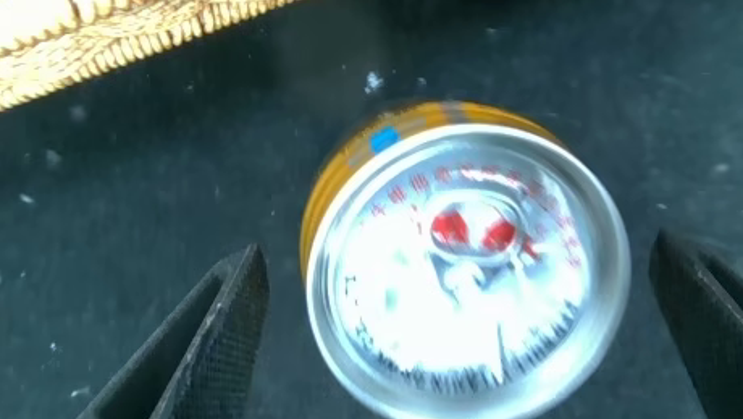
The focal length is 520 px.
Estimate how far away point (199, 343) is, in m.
0.090
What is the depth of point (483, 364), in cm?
10.3
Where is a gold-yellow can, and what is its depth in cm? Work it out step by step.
Location: (467, 277)
Opposite edges: (301, 269), (629, 269)
Size in pixels = 629 - 301 = 328 px
Real size ≈ 6.0 cm
Depth = focal length * real size / size in pixels = 520 * 6.0 / 328 = 9.5 cm
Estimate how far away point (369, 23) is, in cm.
15.7
